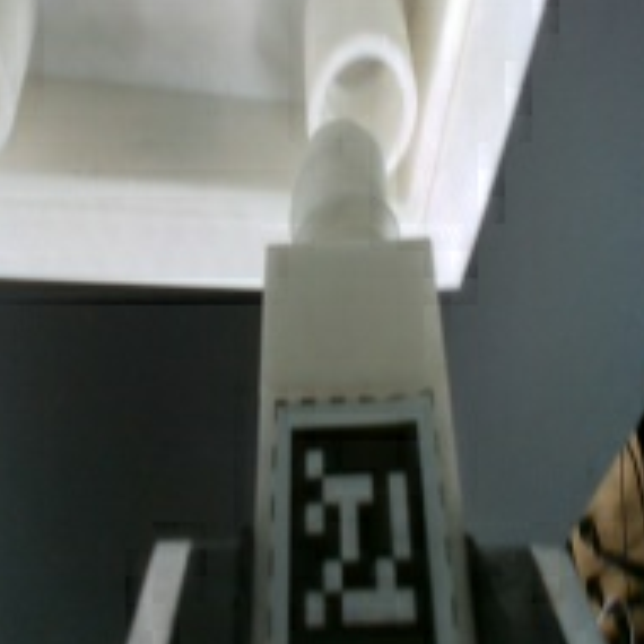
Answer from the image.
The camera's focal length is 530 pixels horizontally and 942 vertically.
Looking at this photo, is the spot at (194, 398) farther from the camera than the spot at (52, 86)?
Yes

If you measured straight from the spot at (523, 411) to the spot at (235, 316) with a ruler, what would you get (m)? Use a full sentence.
The vector from the spot at (523, 411) to the spot at (235, 316) has a length of 0.169 m.

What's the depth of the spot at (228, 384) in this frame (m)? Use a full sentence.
From where the picture was taken, the spot at (228, 384) is about 0.269 m away.

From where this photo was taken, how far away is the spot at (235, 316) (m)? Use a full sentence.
The distance from the camera to the spot at (235, 316) is 0.246 m.

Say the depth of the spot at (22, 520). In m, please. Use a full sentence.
Along the camera's viewing axis, the spot at (22, 520) is 0.308 m out.

